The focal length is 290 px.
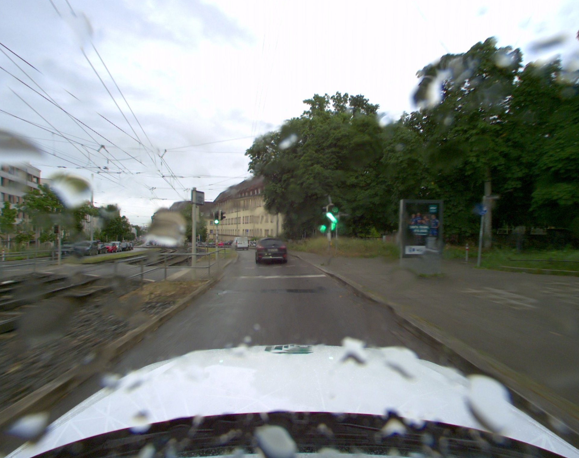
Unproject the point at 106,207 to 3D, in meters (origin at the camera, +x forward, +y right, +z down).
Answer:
(54.20, -34.48, -4.03)

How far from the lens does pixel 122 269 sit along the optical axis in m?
14.0

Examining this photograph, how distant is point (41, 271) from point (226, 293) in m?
12.8

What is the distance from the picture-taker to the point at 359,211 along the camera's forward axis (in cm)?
2942

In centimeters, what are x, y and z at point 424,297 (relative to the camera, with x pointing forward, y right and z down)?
(629, 290, 147)

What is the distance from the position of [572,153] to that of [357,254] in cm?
1286

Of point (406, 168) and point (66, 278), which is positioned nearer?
point (66, 278)

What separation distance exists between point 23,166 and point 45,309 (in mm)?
79373

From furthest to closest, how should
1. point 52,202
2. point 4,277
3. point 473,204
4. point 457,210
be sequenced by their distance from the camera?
1. point 52,202
2. point 473,204
3. point 457,210
4. point 4,277

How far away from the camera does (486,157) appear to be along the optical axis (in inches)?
769

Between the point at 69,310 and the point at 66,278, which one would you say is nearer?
the point at 69,310

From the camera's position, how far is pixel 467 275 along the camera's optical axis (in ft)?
31.5

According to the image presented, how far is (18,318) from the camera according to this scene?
231 inches

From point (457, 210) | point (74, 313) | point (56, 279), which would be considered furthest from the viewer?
point (457, 210)

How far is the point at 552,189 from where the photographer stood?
53.4 ft

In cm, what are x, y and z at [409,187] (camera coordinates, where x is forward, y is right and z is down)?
(2472, 1002, -342)

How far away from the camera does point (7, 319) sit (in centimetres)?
582

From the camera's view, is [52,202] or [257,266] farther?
[52,202]

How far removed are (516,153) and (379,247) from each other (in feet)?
35.9

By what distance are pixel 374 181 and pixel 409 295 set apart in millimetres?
31532

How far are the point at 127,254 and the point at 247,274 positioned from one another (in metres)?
22.8

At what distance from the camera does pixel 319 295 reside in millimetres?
7587

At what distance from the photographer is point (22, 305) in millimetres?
6905
